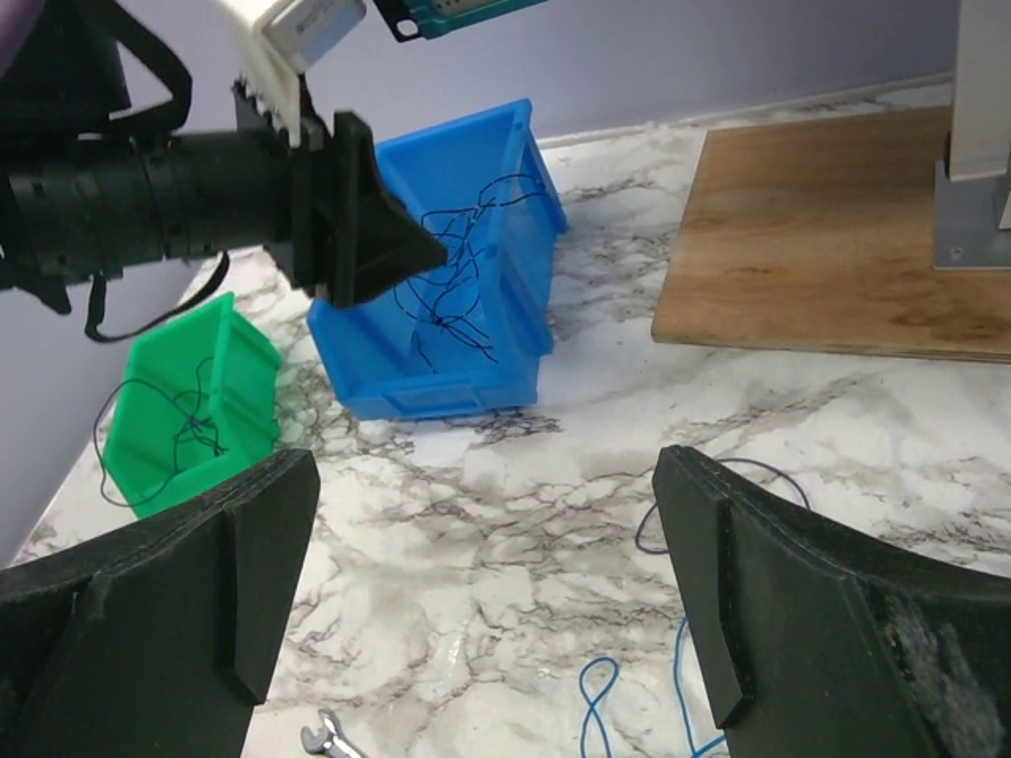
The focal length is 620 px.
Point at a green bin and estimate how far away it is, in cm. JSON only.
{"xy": [166, 371], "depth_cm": 60.4}
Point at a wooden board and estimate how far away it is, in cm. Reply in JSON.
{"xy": [806, 251], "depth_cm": 43.4}
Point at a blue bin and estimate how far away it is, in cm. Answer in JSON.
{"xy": [454, 340], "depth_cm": 53.2}
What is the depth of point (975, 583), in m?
0.066
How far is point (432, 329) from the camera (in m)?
0.550
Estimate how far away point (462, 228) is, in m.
0.601
